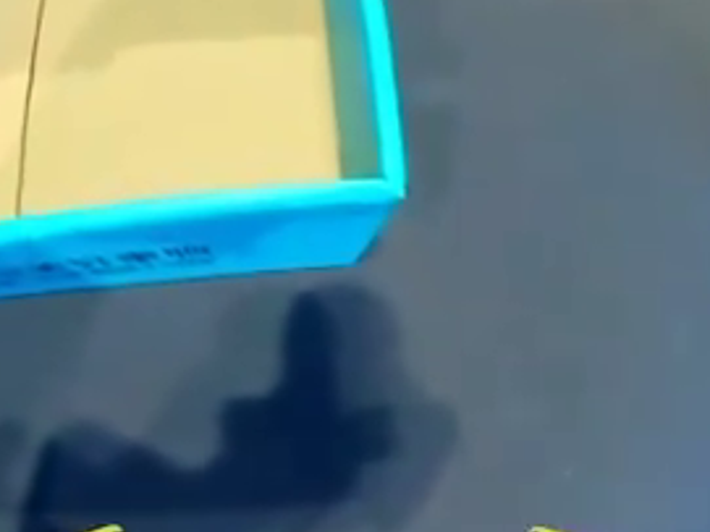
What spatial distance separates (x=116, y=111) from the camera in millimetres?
332

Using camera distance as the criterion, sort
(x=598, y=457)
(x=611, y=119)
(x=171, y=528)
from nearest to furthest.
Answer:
(x=171, y=528)
(x=598, y=457)
(x=611, y=119)

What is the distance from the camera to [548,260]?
13.77 inches

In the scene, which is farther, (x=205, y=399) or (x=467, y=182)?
(x=467, y=182)

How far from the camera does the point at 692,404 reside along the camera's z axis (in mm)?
347

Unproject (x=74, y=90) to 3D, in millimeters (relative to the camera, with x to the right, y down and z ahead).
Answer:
(-188, -124, 331)

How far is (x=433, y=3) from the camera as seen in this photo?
0.372 m

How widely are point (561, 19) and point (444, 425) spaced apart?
1.038 feet

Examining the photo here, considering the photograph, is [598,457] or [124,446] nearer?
[124,446]

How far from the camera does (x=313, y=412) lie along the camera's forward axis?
0.320m

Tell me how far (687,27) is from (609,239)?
0.785ft

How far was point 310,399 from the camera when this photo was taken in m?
0.321

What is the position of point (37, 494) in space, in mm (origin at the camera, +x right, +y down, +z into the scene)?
(-204, 142, 292)

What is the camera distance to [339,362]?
1.069 feet

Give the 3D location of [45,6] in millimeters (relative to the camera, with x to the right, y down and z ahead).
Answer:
(-226, -202, 337)

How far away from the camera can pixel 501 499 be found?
0.323m

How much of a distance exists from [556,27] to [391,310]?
0.256 m

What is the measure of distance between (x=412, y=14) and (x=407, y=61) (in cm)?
4.2

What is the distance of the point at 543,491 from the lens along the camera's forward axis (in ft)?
1.070

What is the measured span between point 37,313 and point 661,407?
1.406 ft

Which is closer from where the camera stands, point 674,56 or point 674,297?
point 674,297

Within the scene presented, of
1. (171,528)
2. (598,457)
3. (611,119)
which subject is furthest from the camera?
(611,119)

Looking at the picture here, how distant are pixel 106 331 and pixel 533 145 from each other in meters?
0.304
